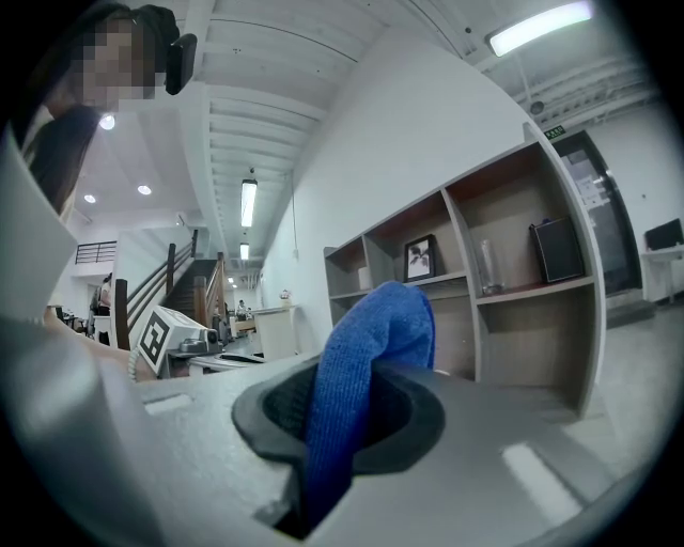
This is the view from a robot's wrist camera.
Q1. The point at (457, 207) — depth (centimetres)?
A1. about 36.5 centimetres

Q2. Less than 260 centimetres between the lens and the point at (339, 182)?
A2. yes

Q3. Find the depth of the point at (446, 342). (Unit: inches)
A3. about 17.9 inches

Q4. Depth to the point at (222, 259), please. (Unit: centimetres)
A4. about 351.5 centimetres

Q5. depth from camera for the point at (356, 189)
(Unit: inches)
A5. about 34.2 inches

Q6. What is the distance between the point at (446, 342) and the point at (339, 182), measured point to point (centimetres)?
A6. about 108.8 centimetres

